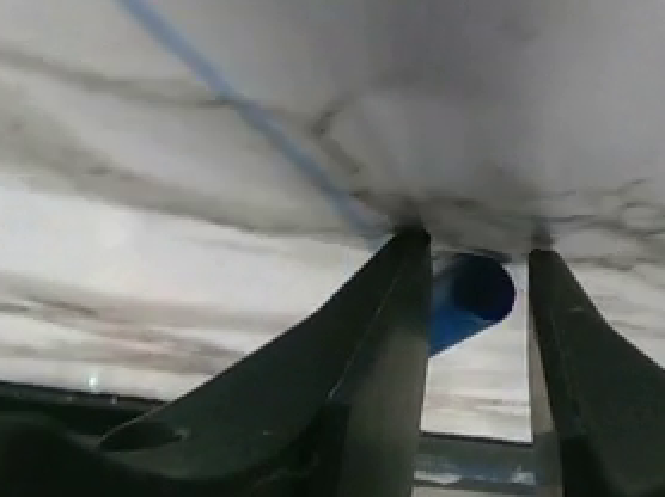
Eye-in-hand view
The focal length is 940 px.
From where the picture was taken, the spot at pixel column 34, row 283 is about 0.195m away.
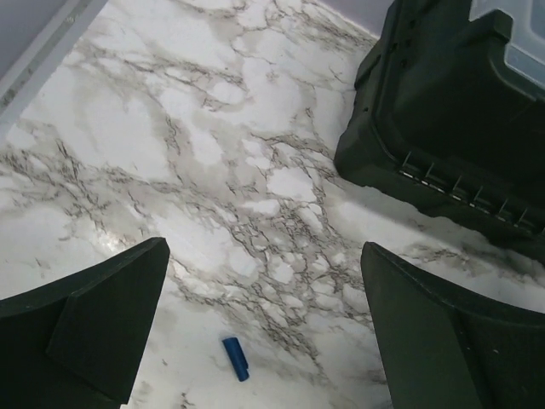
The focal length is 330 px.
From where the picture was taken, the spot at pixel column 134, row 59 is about 0.352m away.
